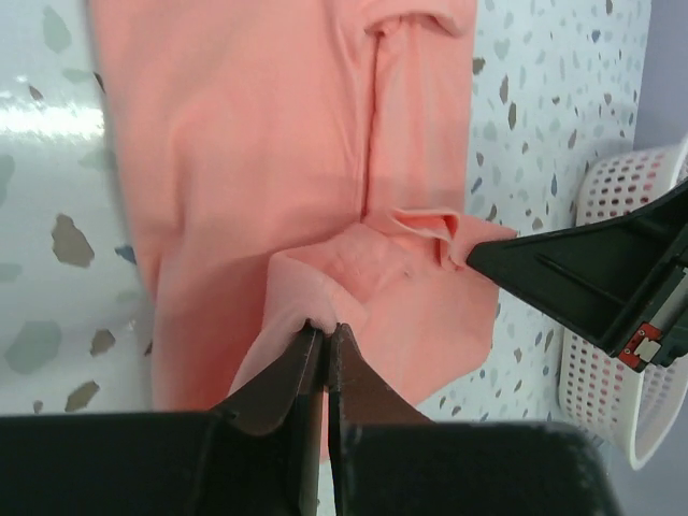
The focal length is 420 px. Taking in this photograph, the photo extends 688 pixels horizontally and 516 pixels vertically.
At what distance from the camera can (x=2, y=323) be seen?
0.483 ft

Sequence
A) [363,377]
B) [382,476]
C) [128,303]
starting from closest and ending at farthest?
[382,476]
[363,377]
[128,303]

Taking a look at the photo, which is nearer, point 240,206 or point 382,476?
point 382,476

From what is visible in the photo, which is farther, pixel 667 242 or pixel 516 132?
pixel 516 132

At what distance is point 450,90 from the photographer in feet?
0.882

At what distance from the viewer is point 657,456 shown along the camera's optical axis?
1.998ft

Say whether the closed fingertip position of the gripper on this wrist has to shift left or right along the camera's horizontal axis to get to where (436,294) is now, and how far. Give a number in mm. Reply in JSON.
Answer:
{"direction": "right", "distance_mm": 59}

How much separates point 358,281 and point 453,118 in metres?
0.133

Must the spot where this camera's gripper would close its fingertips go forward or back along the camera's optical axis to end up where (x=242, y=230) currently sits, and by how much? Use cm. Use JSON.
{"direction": "forward", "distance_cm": 3.7}

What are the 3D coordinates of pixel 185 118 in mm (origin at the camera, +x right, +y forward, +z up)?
(-67, 168, 57)

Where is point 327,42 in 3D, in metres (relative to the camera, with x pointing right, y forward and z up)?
(-0.012, 0.205, 0.108)

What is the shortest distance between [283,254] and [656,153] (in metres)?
0.383

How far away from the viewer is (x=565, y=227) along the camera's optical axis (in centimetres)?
43.1

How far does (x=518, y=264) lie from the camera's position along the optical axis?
22.4cm

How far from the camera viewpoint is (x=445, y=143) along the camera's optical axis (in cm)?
27.1

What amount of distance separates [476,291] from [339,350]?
0.166 m

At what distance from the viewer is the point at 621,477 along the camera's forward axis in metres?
0.652

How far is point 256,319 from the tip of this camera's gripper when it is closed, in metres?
0.053

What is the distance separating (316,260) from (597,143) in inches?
15.67

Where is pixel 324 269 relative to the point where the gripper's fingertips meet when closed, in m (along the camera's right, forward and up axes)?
(-0.005, 0.053, 0.021)

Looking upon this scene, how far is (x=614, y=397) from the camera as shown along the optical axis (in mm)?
419

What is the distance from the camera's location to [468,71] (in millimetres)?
274

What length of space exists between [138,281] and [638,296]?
22.0cm

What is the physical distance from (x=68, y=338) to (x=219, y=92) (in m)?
0.115

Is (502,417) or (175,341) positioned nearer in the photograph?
(175,341)

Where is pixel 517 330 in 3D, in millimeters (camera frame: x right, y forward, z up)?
(160, 401, -66)

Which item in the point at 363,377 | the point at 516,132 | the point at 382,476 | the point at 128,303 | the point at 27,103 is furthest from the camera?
the point at 516,132
